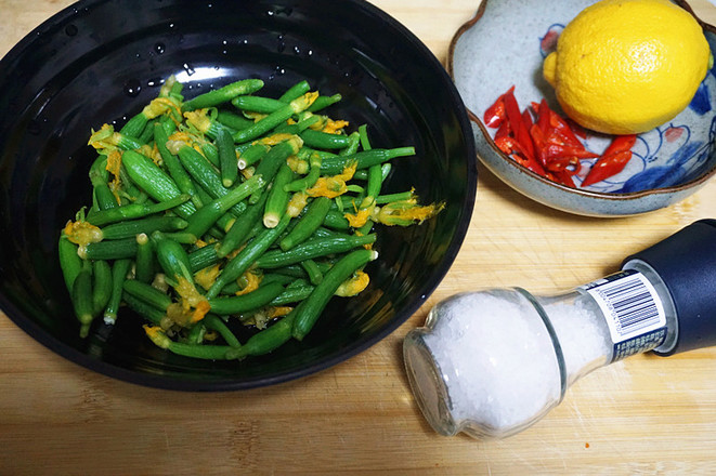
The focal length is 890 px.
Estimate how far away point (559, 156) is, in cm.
44.4
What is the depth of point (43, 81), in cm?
40.0
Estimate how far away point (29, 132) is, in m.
0.397
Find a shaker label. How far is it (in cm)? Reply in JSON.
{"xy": [630, 312], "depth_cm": 37.7}
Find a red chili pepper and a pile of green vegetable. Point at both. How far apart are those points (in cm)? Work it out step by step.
Red chili pepper: pixel (518, 122), depth ≈ 45.2 cm
Pile of green vegetable: pixel (231, 217), depth ≈ 39.5 cm
Difference across the image ≈ 14.6 cm
Depth difference = 45.2 − 39.5 = 5.7 cm
Straight-line distance = √(difference across the image² + depth difference²) = √(14.6² + 5.7²) = 15.7 cm
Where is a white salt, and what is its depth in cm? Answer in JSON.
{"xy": [508, 357], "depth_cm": 36.2}
